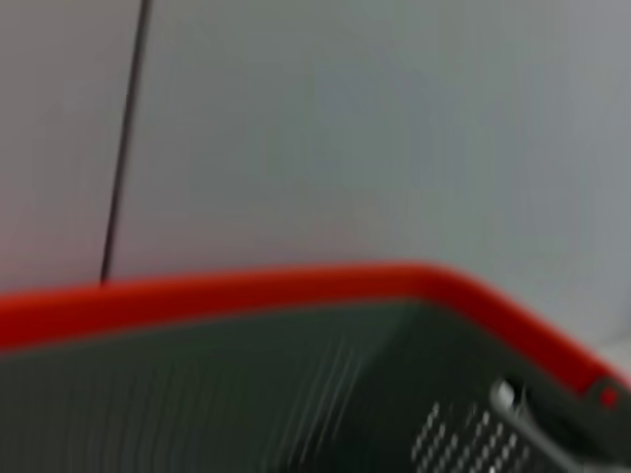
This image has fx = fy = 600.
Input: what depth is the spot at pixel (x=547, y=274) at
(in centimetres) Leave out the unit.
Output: 57.3
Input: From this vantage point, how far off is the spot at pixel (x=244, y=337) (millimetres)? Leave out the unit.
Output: 331
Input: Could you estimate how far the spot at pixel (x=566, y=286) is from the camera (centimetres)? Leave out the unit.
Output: 61.4
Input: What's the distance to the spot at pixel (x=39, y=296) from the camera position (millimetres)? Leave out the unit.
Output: 260
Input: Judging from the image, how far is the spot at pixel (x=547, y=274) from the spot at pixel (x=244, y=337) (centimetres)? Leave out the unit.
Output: 35.7
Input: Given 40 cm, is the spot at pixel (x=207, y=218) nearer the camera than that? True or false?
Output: True
